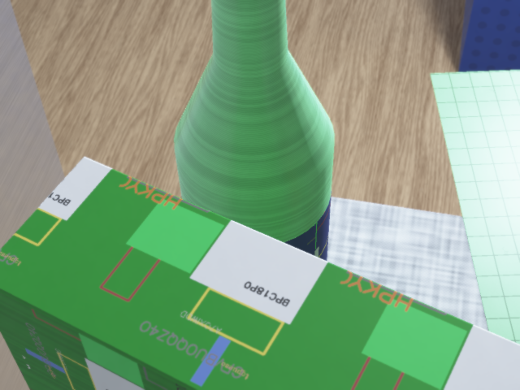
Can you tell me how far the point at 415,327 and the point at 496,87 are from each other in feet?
1.649

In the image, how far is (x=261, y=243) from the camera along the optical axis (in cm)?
23.9

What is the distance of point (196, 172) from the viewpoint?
1.261ft

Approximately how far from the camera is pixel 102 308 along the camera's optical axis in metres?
0.227

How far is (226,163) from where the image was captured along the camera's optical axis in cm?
37.3

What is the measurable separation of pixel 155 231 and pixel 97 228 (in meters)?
0.017

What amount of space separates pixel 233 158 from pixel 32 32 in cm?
182.5

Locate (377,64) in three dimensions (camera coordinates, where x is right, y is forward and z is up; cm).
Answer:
(27.1, 196.9, 30.1)

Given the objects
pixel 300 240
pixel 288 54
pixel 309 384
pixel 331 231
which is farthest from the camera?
pixel 331 231

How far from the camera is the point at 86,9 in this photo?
2.123 meters

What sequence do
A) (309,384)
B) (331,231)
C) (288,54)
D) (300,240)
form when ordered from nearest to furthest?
(309,384) → (288,54) → (300,240) → (331,231)

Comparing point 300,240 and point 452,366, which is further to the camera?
point 300,240

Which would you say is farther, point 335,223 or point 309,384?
point 335,223

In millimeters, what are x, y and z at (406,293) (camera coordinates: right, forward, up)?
(97, 564, -65)

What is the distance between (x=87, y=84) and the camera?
1.951m

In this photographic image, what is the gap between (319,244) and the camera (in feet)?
1.427

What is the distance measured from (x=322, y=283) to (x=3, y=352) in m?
0.453

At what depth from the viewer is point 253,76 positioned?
0.352 meters

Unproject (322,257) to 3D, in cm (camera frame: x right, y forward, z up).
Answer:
(3.3, 45.2, -3.3)

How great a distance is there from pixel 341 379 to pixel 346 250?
37.8 cm

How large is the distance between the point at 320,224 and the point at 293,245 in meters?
0.018

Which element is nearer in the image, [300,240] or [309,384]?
[309,384]

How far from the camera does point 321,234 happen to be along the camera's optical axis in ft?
1.409
